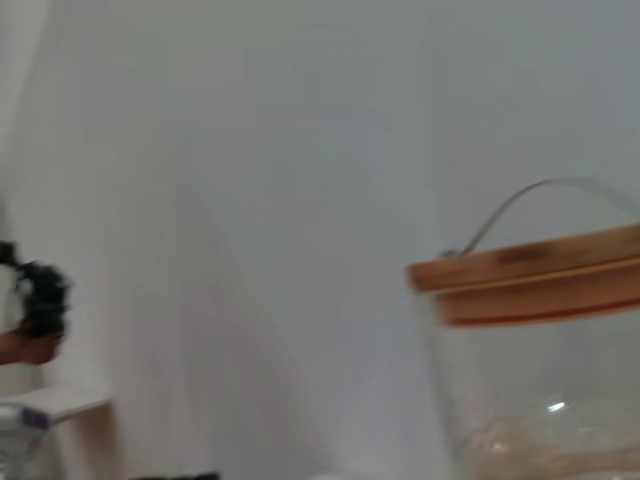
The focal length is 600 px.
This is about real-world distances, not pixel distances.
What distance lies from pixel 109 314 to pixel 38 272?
2.121 ft

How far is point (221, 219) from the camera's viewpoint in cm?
117.2

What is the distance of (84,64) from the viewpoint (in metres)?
1.576

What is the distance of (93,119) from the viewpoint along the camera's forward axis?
1.597 m

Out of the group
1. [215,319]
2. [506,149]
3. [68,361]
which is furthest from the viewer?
[68,361]

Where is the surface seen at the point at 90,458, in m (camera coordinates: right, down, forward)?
(-0.921, 0.847, 2.386)

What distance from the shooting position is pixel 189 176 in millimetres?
1228

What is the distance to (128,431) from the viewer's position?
1.897 metres

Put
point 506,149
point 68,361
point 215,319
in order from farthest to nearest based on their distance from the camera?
point 68,361
point 215,319
point 506,149

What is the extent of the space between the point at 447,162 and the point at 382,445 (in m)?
0.442

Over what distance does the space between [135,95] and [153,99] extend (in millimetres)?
94

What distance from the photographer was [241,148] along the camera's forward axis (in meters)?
1.048

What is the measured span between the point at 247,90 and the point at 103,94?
26.47 inches

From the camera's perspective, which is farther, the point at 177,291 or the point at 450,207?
the point at 177,291

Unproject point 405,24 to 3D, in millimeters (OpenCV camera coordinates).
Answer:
(91, -251, 705)

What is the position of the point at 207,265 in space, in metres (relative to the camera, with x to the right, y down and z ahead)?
(-0.249, 0.050, 1.262)

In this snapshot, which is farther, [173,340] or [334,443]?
[173,340]

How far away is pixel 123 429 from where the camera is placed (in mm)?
1935

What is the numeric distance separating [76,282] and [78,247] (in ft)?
0.567

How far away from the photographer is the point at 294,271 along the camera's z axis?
3.318 ft

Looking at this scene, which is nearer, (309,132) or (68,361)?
(309,132)

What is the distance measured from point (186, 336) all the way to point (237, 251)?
361mm

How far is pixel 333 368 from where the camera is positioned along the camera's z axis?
966mm
